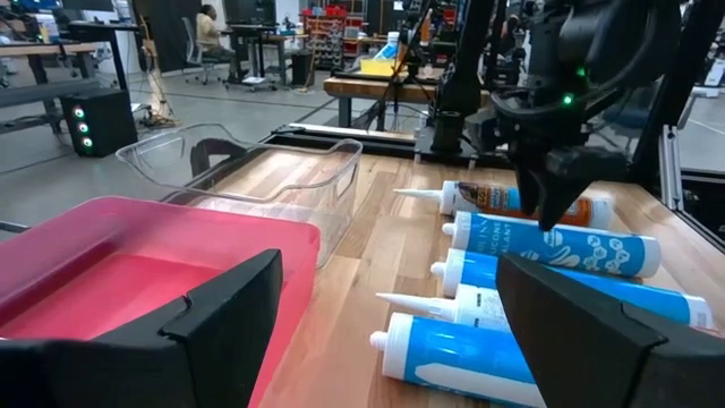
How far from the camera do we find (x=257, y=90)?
452.4cm

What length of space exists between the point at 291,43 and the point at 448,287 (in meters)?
4.864

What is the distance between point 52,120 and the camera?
3032 millimetres

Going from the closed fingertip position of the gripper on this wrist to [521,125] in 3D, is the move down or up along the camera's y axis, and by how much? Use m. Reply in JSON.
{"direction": "up", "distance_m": 0.097}

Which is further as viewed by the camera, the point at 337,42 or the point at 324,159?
the point at 337,42

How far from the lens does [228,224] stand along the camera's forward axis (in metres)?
0.354

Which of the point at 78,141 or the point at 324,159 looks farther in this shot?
the point at 78,141

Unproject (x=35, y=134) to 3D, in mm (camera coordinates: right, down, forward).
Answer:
(-3057, -676, 3368)

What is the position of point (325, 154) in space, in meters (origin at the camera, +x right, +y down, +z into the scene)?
(-0.081, -0.108, 0.758)

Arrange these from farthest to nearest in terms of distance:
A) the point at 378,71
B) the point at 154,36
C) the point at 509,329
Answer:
the point at 154,36, the point at 378,71, the point at 509,329

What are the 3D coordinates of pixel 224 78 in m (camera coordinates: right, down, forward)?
(-1.872, -1.714, 4.875)

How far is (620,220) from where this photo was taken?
0.549 metres

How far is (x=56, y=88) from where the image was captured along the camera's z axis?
2.813m

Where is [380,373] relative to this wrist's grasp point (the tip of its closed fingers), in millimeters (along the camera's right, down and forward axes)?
(2, 114, 183)

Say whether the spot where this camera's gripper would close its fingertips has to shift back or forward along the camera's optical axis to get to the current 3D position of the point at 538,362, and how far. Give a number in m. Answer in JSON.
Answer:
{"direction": "back", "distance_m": 0.022}

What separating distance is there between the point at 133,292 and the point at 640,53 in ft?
1.596

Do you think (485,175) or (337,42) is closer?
(485,175)

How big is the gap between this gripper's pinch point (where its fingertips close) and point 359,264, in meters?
0.320

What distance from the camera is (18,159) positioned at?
9.229ft

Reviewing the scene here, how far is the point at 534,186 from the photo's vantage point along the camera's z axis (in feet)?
1.216

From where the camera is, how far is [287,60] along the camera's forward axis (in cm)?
471.3

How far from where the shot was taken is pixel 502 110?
0.354 m

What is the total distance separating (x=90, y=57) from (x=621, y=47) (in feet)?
13.357

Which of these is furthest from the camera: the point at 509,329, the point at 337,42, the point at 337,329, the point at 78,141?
the point at 337,42

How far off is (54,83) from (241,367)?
3889 mm

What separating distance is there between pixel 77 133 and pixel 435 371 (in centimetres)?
341.3

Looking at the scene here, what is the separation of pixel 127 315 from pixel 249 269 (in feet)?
1.058
